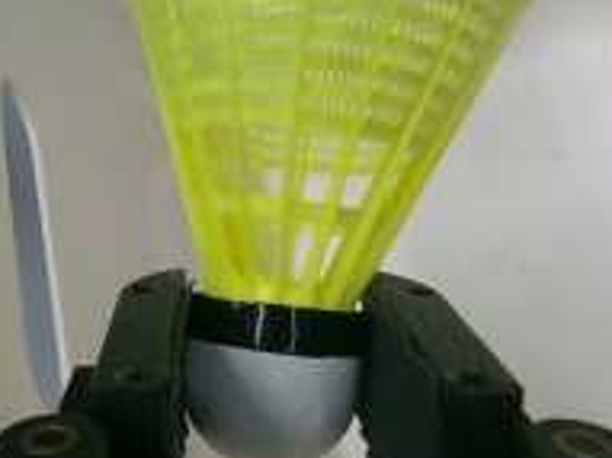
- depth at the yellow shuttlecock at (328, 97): 73 mm
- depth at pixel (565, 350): 240 mm
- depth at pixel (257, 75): 71 mm
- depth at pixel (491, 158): 271 mm
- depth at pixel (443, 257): 255 mm
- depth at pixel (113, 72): 225 mm
